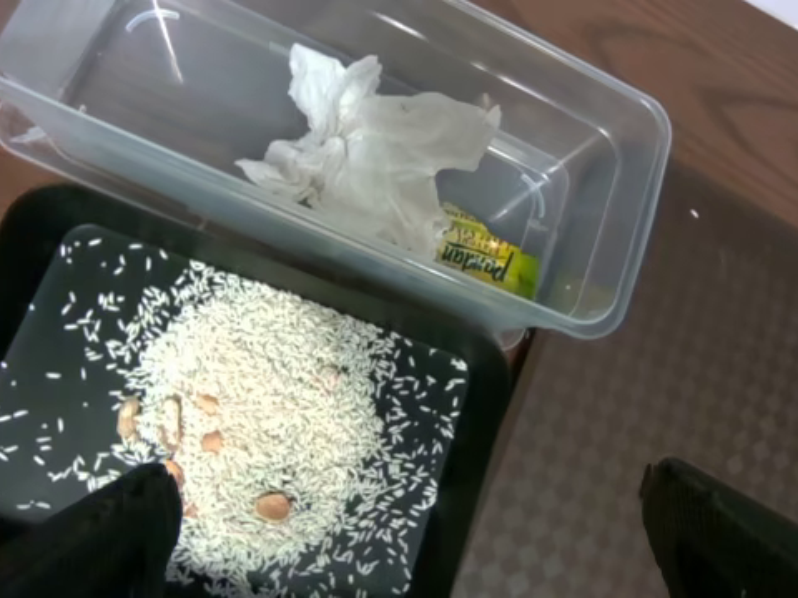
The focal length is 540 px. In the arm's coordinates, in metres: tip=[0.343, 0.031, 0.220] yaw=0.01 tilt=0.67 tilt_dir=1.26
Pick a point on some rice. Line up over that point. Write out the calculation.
Rice: pixel (271, 399)
Going straight down, the gripper lands at: (307, 424)
Offset right in the image ≈ -0.020 m
Offset up in the image ≈ 0.013 m
Image right, in the arm's axes = (cos(yaw), sin(yaw)) = (cos(0.01), sin(0.01)) = (1.000, 0.010)
Image up, in the arm's axes = (-sin(yaw), cos(yaw)) = (-0.010, 1.000)
Move = offset right · image right + offset up · image up = -0.020 · (1.000, 0.010) + 0.013 · (-0.010, 1.000) = (-0.020, 0.013) m
Target = tip + move = (0.343, 0.031) + (-0.020, 0.013) = (0.323, 0.044) m
Distance to move = √((-0.020)² + 0.013²) = 0.024 m
Lined up already (within 0.02 m)? 0.024 ≥ 0.02, so no
